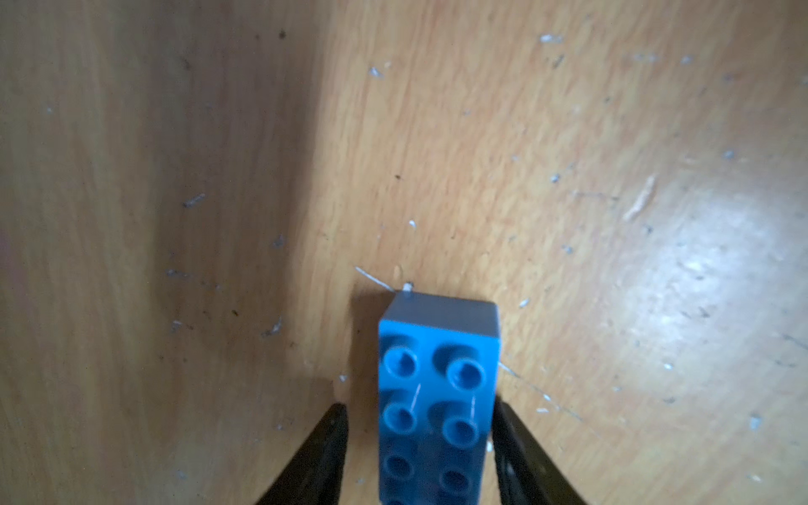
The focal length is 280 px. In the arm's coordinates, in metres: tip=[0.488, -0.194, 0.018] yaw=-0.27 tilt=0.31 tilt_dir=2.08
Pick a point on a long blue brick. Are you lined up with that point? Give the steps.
Long blue brick: pixel (437, 394)
Going straight down, the gripper lands at: (413, 415)
Gap right in the picture: about 0.009 m
Gap up in the picture: about 0.020 m
Picture right, in the arm's axes = (cos(yaw), sin(yaw)) = (cos(-0.27), sin(-0.27)) = (0.964, -0.267)
Picture up, in the arm's axes = (-sin(yaw), cos(yaw)) = (0.267, 0.964)
Move = gap right * picture right + gap up * picture up = 0.009 * (0.964, -0.267) + 0.020 * (0.267, 0.964) = (0.014, 0.017) m
Goal = tip + move = (0.488, -0.194) + (0.014, 0.017) = (0.502, -0.177) m
Distance to move = sqrt(0.014^2 + 0.017^2) = 0.022 m
Lined up (within 0.02 m)? 0.022 >= 0.02, so no
